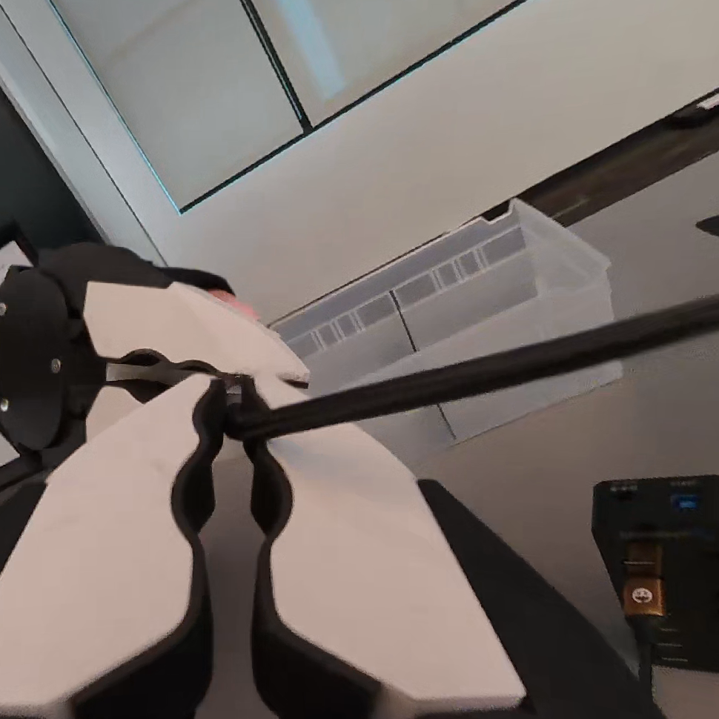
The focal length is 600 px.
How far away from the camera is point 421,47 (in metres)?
2.787

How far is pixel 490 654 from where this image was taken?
70 millimetres

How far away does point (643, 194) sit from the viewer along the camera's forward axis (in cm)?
77.5

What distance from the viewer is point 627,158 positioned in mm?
2906

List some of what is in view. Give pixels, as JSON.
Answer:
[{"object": "black cable", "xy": [528, 359]}]

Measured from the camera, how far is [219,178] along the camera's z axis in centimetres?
284.3

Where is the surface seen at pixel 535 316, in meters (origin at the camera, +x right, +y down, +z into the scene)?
(0.120, -0.027, 0.475)

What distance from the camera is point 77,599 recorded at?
0.067 metres

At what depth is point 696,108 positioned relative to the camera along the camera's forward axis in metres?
2.849

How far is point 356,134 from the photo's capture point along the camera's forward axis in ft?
9.265

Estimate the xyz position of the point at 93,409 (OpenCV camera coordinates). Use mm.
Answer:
(-100, 19, 206)
